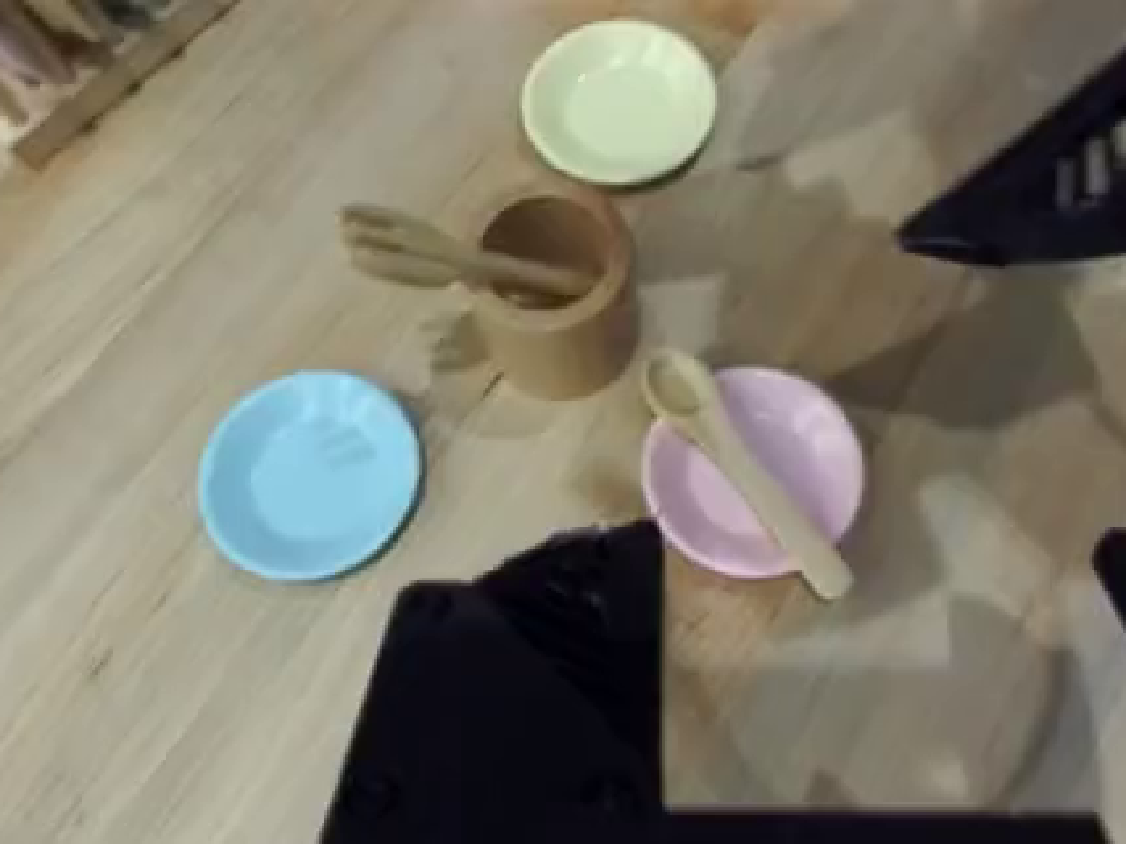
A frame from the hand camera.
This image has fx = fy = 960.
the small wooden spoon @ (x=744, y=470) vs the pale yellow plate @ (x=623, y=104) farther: The pale yellow plate
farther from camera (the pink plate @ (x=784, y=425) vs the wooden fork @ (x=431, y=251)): The pink plate
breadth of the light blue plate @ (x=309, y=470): 8.0 cm
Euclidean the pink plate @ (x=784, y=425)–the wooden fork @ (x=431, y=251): 14.0 cm
